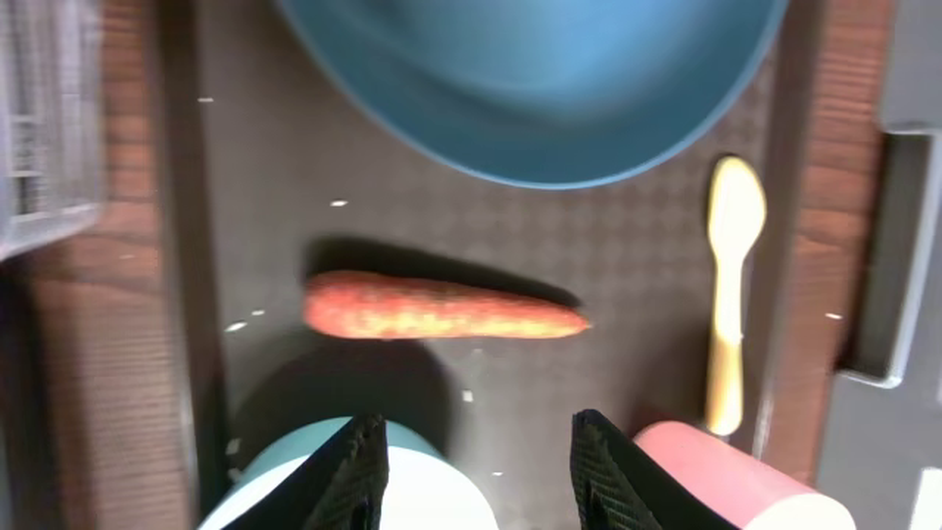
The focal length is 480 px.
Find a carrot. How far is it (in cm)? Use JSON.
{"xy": [361, 304], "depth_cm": 18.4}
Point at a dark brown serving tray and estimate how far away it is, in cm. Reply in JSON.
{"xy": [273, 149], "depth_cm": 18.8}
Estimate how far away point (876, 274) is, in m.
0.295
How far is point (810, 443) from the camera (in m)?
0.321
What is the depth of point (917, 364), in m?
0.268
